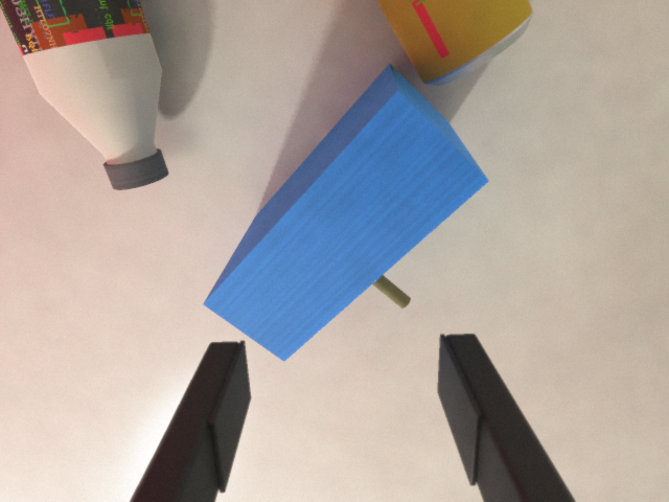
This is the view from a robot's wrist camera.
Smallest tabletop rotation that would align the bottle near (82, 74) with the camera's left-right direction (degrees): 80
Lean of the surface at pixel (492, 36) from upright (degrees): 81
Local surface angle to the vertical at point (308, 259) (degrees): 90
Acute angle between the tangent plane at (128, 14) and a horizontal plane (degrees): 76
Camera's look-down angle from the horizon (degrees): 62
